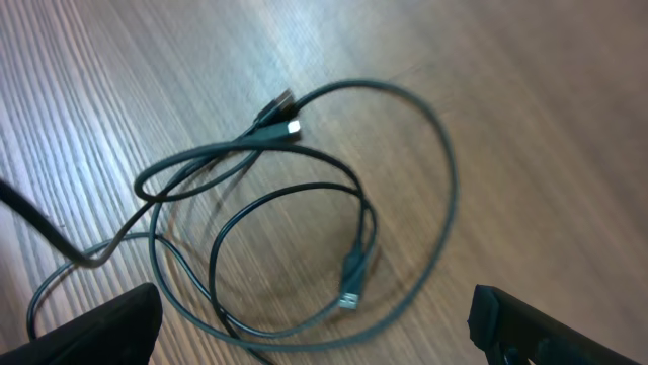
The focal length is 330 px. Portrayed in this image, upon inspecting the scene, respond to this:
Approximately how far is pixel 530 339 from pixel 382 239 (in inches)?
6.06

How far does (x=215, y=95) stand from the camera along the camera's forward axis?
0.25 metres

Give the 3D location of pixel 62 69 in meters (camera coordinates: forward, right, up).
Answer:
(0.259, -0.206, 0.089)

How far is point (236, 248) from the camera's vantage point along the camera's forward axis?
0.23m

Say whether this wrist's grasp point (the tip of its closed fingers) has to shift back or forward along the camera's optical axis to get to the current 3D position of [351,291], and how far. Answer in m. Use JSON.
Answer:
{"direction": "forward", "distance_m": 0.127}

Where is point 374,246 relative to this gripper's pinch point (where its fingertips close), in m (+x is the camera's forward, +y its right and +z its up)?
(0.131, 0.037, -0.010)

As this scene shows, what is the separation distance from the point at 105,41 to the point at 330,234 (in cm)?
23.4

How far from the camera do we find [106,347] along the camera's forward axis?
7.2cm

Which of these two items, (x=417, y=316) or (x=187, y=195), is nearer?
(x=417, y=316)

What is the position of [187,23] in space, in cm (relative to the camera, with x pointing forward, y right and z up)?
(25.7, -10.5, 12.4)

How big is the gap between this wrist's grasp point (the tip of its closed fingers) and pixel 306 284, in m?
0.14

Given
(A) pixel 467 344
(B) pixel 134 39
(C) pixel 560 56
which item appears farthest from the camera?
(B) pixel 134 39

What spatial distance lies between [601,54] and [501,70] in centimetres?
7.2

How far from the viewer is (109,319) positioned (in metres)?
0.07

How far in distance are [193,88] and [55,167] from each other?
122mm

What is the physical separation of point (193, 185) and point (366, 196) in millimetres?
125

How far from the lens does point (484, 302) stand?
9.2cm

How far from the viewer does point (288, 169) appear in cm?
23.7

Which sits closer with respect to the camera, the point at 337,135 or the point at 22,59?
the point at 337,135

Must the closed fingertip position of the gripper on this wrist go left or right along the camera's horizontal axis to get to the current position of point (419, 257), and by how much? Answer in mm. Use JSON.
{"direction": "right", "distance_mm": 67}

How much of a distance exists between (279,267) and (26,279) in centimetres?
18.7

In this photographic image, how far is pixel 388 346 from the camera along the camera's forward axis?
21.7 centimetres

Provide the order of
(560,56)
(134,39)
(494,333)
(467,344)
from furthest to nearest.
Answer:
(134,39) → (560,56) → (467,344) → (494,333)

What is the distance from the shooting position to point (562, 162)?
226 millimetres

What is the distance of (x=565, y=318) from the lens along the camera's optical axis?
212 mm

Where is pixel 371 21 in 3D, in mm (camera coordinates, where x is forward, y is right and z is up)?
(249, 38, 121)

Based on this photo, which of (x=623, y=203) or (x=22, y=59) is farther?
(x=22, y=59)
